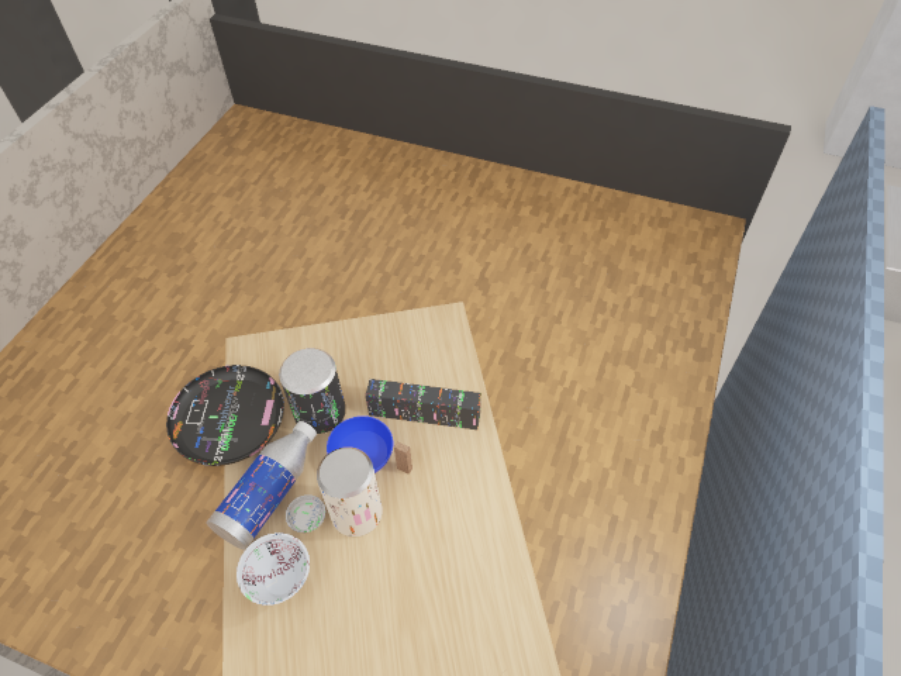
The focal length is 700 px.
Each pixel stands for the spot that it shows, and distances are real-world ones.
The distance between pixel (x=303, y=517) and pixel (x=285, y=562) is 6 centimeters.
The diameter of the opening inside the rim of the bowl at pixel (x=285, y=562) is 8 centimeters.
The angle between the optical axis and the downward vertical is 37°.
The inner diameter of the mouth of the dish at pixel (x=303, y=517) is 5 centimeters.
